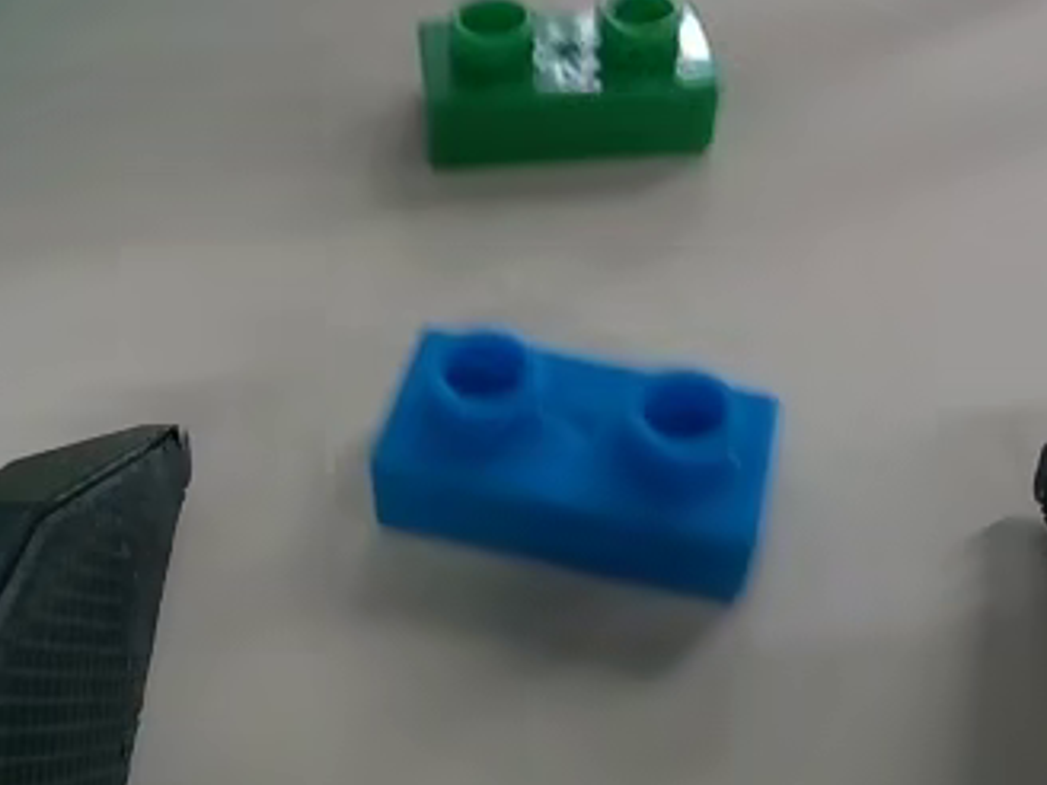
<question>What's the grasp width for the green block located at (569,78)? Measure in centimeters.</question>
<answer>1.7 cm</answer>
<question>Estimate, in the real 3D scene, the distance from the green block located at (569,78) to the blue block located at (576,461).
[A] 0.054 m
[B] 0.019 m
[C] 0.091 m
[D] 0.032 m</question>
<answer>A</answer>
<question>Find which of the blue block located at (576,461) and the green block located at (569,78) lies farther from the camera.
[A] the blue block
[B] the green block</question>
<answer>B</answer>
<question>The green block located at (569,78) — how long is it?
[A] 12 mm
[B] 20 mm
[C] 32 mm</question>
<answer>C</answer>
